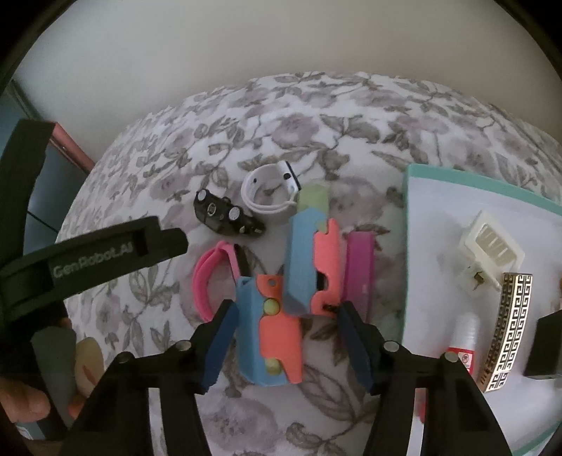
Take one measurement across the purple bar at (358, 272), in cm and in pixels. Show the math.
Real size: about 2.0 cm
Opposite edges: (344, 272), (374, 274)
Size in pixels = sqrt((374 - 344)^2 + (274 - 272)^2) = 30 px
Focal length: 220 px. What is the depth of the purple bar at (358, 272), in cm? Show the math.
Distance = focal length * real size / size in pixels = 220 * 2.0 / 30 = 14.7 cm
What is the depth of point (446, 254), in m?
0.12
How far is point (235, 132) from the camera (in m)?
0.25
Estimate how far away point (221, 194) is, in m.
0.21
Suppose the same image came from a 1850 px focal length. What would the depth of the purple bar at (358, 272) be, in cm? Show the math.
Distance = focal length * real size / size in pixels = 1850 * 2.0 / 30 = 123.3 cm
